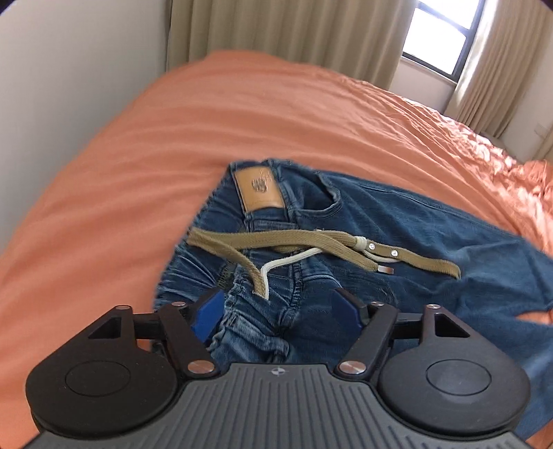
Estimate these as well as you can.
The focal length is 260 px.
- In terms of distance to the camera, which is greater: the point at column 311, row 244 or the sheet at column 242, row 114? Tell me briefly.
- The sheet, it's more distant.
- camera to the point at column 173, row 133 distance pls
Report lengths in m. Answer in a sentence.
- The camera is 0.378 m from the point at column 173, row 133.
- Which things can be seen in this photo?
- Dark blue clothing, a tan strap, an orange sheet, curtains, part of a window and a black gripper are in view.
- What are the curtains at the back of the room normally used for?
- They are normally used to cover a window and block light or give privacy.
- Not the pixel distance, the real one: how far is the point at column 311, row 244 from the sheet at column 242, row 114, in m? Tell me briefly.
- It's about 0.320 m.
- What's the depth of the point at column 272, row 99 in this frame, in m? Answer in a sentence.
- The camera is 0.534 m from the point at column 272, row 99.
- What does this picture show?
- A black gripper is held over dark blue clothing with a tan strap, lying on an orange-covered surface with curtains behind it.
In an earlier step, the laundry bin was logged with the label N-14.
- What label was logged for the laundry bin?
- The laundry bin was logged with the label N-14.
